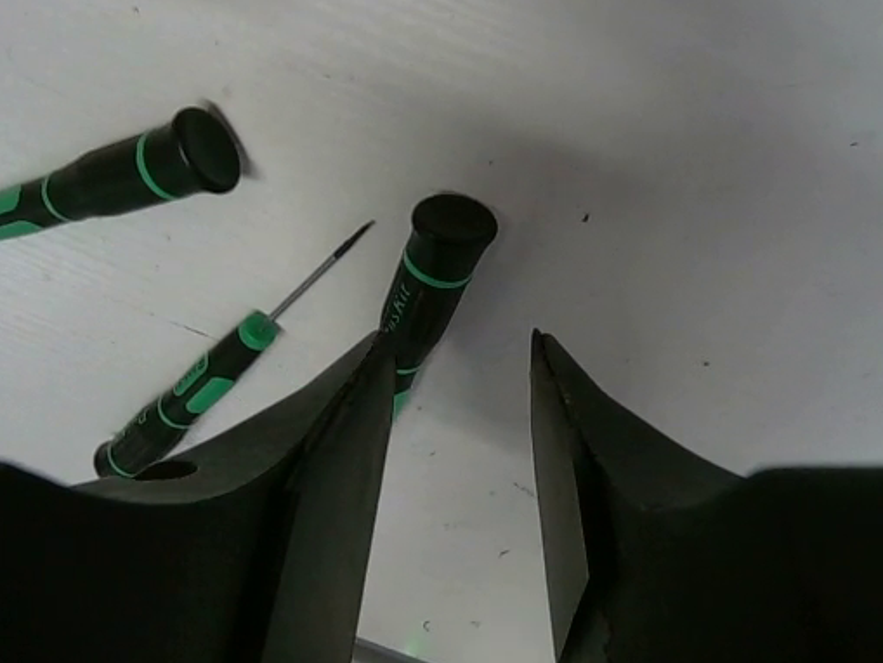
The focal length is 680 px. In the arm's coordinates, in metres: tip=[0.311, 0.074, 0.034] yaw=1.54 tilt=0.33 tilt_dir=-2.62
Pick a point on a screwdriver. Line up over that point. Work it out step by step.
Screwdriver: at (451, 235)
Where the gripper would land: (480, 287)
Error right in the picture ≈ -0.004 m
Error up in the picture ≈ 0.022 m
Picture right, in the arm's axes = (cos(yaw), sin(yaw)) = (cos(1.54), sin(1.54)) = (0.031, 1.000)
Picture up, in the arm's axes = (-sin(yaw), cos(yaw)) = (-1.000, 0.031)
Move = error right × picture right + error up × picture up = -0.004 × (0.031, 1.000) + 0.022 × (-1.000, 0.031) = (-0.022, -0.003) m
New position = tip + move = (0.311, 0.074) + (-0.022, -0.003) = (0.289, 0.071) m
Length of the move = √((-0.022)² + (-0.003)²) = 0.022 m
Already lined up (within 0.02 m)? 0.022 ≥ 0.02, so no
